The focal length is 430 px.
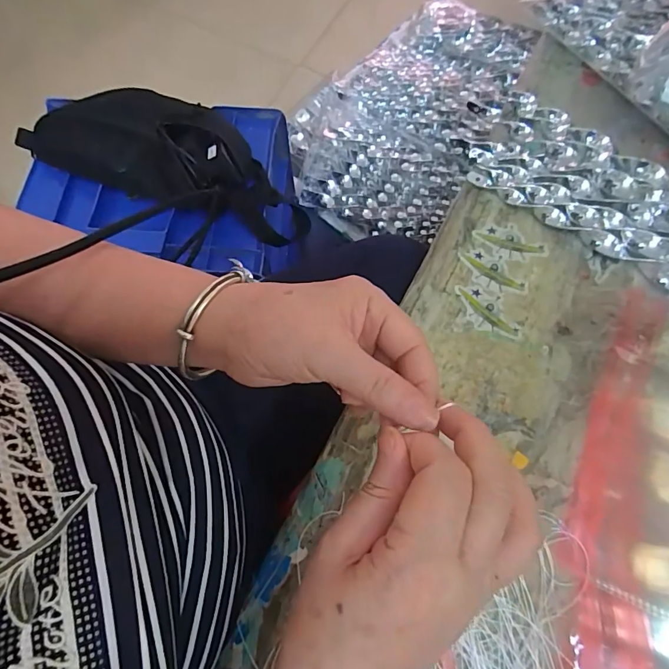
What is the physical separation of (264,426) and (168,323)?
19.4 cm

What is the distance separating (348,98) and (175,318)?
0.68 meters

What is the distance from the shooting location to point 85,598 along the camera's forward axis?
16.8 cm

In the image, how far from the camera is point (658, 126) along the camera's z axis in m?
0.38

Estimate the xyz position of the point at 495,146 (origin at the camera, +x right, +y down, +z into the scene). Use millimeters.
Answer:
(142, -165, 375)

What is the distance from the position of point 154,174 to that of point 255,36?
1140 mm

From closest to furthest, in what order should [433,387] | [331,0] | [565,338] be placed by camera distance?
[433,387]
[565,338]
[331,0]

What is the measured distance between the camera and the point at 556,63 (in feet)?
1.36

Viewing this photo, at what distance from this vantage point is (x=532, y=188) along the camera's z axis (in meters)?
0.36

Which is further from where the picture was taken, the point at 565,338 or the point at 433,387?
the point at 565,338

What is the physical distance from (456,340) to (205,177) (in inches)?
13.68

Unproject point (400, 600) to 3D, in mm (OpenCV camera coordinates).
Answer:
(23, 94, 150)

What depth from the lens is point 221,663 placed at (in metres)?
0.28

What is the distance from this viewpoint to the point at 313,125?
78.9 centimetres

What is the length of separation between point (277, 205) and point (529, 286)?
33.2 centimetres

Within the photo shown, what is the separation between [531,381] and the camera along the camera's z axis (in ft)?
1.07

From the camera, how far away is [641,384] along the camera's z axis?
0.32m

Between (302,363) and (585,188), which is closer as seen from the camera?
(302,363)

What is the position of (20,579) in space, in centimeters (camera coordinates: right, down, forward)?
(-11.1, 8.7, 15.1)

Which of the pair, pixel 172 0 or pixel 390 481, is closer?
pixel 390 481

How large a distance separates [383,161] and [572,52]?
13.53 inches

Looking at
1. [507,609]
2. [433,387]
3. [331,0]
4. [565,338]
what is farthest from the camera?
[331,0]

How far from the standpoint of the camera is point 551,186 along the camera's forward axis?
358 mm
